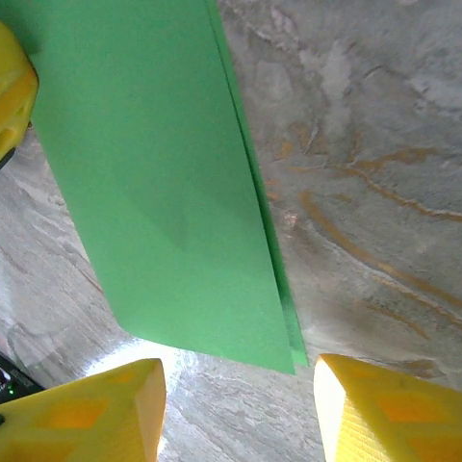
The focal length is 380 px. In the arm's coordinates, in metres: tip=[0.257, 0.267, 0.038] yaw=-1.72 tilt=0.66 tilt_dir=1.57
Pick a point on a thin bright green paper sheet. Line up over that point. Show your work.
Thin bright green paper sheet: at (141, 122)
Going straight down, the gripper lands at: (289, 320)
Gap right in the image ≈ -0.050 m
Gap up in the image ≈ 0.050 m
Image right, in the arm's axes = (cos(yaw), sin(yaw)) = (cos(-1.72), sin(-1.72)) = (-0.149, -0.989)
Image up, in the arm's axes = (-sin(yaw), cos(yaw)) = (0.989, -0.149)
Move = gap right × image right + gap up × image up = -0.050 × (-0.149, -0.989) + 0.050 × (0.989, -0.149) = (0.057, 0.042) m
Target = tip + move = (0.257, 0.267) + (0.057, 0.042) = (0.314, 0.309) m
Distance to move = √(0.057² + 0.042²) = 0.071 m
Lined up before the move (within 0.02 m)? 0.071 ≥ 0.02, so no
